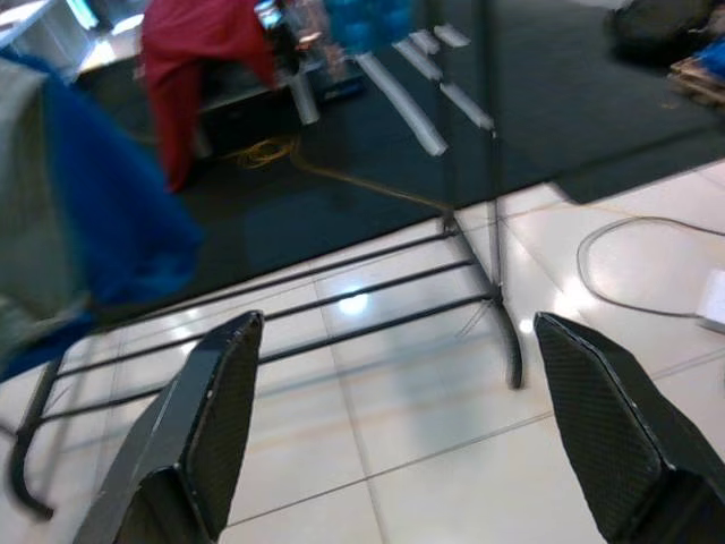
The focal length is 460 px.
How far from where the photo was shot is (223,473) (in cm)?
8.1

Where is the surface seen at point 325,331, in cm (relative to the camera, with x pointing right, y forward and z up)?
(-8.1, 105.6, -15.4)

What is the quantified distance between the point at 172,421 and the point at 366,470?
32.31 inches

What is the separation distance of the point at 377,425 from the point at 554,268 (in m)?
0.54

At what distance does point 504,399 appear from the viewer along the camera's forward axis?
85.2 centimetres

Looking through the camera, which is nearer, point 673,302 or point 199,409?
point 199,409

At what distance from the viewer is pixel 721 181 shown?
111.6cm

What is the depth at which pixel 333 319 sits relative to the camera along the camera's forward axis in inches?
42.30

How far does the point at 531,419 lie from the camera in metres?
0.81

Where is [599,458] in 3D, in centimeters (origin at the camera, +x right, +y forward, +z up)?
(4.4, 8.3, -3.5)

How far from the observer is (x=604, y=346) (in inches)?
3.54

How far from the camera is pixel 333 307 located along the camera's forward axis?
1.10m

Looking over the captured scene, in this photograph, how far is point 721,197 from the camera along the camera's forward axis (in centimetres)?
108.3

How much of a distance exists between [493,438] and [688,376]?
1.212 ft

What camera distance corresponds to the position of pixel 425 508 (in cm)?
75.4

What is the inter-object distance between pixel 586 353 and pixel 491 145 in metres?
0.64

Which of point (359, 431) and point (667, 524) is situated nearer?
point (667, 524)

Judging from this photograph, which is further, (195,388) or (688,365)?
(688,365)

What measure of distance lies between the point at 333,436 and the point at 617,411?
2.811ft

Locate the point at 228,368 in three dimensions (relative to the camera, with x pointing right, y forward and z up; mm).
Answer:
(-25, 85, -19)
